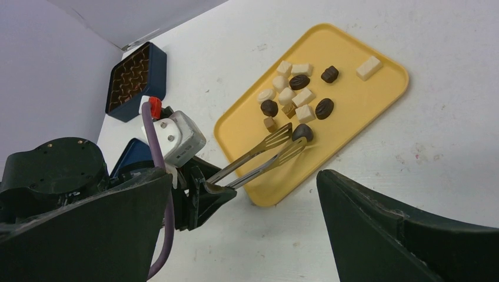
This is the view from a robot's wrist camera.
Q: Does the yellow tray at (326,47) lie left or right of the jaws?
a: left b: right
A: b: right
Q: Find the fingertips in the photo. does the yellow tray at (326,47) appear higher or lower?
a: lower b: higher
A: b: higher
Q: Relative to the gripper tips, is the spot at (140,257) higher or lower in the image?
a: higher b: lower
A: b: lower
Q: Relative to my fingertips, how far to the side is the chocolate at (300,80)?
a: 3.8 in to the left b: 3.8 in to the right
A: b: 3.8 in to the right
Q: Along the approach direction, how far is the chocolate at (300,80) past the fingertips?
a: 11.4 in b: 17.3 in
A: a: 11.4 in
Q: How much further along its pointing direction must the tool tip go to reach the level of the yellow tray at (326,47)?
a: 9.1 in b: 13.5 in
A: b: 13.5 in
